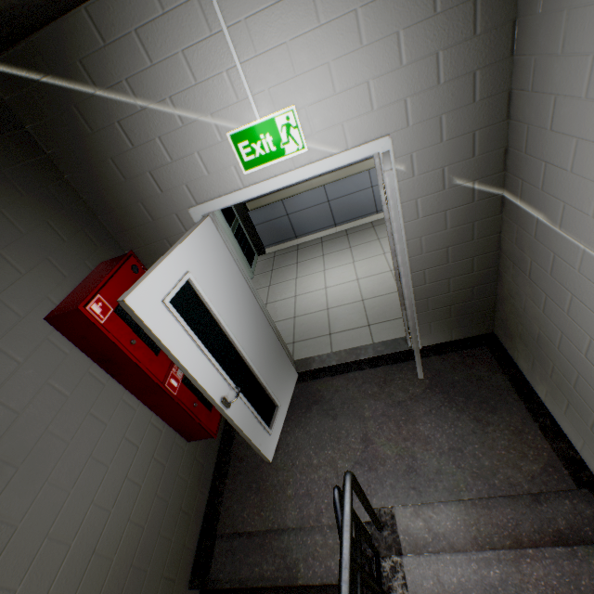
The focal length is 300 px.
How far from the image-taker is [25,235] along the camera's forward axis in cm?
181

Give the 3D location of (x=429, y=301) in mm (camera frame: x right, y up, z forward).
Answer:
(1259, -40, 2826)

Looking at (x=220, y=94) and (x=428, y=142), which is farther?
(x=428, y=142)

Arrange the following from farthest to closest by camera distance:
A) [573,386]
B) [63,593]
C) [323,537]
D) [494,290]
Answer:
[494,290]
[323,537]
[573,386]
[63,593]

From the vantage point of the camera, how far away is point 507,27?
5.36 ft

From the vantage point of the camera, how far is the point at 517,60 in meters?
1.68

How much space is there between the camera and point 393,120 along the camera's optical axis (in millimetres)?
1916

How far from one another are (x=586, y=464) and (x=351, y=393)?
1768mm

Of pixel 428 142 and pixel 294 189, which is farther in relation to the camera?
pixel 294 189

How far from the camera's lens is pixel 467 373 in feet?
9.25

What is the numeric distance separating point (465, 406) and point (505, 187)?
5.95ft

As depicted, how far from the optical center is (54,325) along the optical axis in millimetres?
1817

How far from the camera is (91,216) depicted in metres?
2.31

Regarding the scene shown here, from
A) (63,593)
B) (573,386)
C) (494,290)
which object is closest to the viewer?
(63,593)

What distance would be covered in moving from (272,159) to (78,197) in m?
1.51

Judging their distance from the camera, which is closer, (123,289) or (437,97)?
(437,97)

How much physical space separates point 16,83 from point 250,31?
1495 mm

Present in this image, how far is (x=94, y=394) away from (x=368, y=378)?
2.42m

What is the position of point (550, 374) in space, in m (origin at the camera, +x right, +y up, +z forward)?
(1.88, -0.57, 2.20)

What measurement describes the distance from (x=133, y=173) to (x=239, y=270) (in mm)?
1086

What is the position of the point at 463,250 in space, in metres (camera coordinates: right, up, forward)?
(1.39, 0.39, 2.48)

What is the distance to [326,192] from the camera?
5.45 m

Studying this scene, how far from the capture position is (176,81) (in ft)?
5.95
